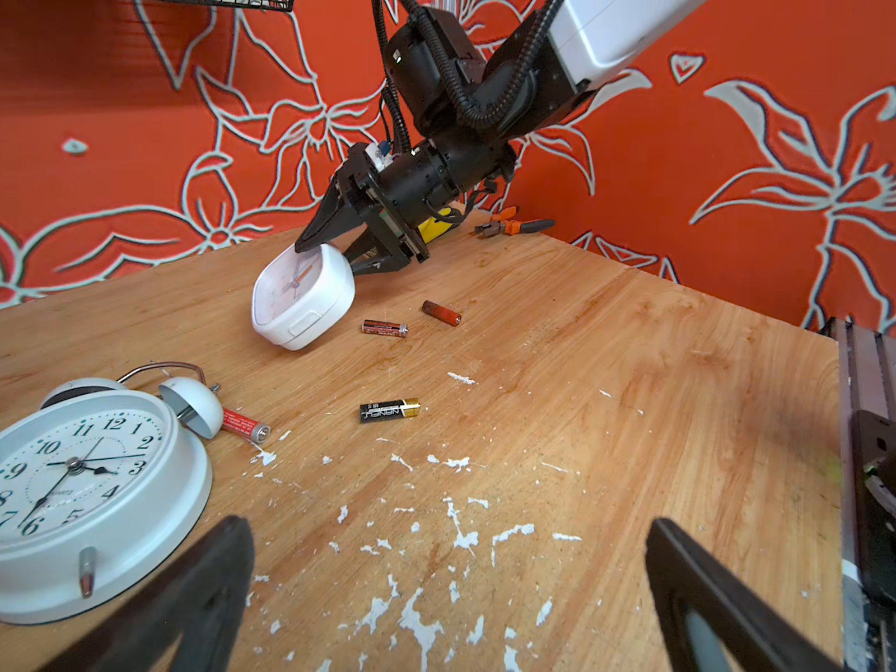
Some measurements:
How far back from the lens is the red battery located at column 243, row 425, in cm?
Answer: About 29.0 centimetres
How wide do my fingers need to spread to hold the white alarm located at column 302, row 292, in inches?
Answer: About 4.0 inches
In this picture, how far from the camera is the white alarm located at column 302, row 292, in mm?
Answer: About 357 millimetres
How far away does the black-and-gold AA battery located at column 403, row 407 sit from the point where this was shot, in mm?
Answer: About 316 millimetres
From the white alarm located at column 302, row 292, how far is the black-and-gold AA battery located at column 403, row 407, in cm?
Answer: About 14.4 centimetres
